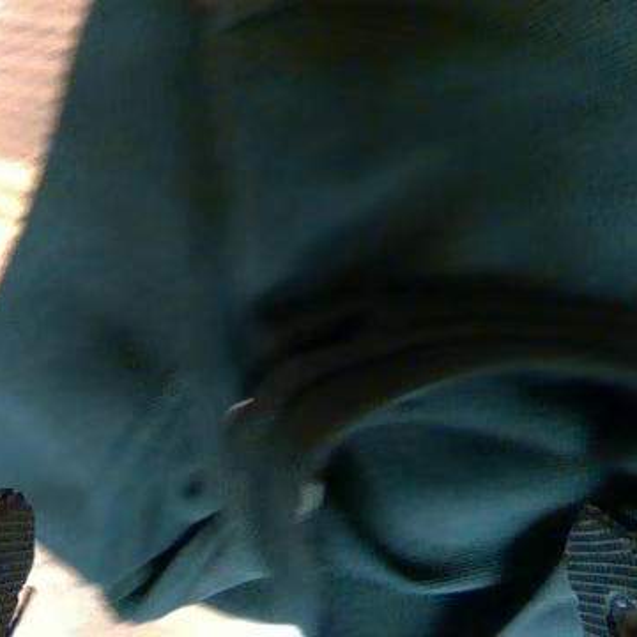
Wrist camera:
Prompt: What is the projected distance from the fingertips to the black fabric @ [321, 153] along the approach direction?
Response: ~2in.

